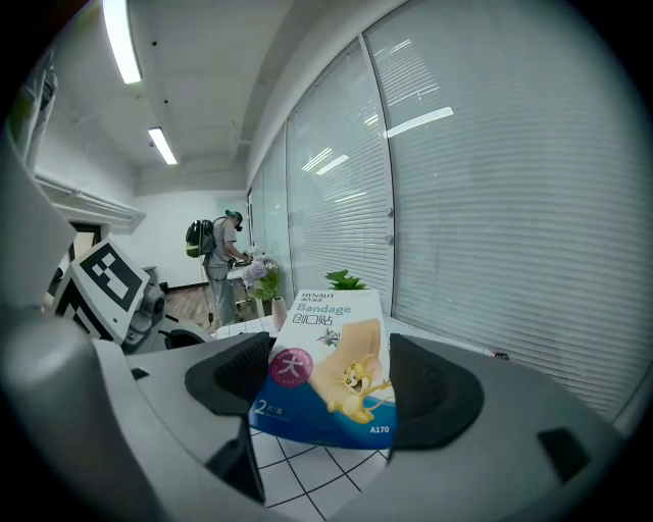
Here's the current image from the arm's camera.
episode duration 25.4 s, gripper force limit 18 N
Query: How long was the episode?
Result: 25.4 s
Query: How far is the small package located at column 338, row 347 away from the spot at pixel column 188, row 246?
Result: 200.8 centimetres
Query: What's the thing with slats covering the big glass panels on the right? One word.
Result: Blinds
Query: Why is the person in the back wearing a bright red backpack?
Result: The backpack isn't red, it's green and black.
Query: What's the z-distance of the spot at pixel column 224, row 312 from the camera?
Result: 164.5 centimetres
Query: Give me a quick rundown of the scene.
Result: A gripper with two dark fingers is holding up a printed bandage box in a bright white room. Glass panels with blinds run along the right, with some flowers and green leaves near them. A person wearing a cap and a backpack stands at a table in the background, and a black-and-white marker is mounted on some equipment at left.
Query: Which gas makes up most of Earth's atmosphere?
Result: Nitrogen
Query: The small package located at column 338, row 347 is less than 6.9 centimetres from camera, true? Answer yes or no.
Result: no
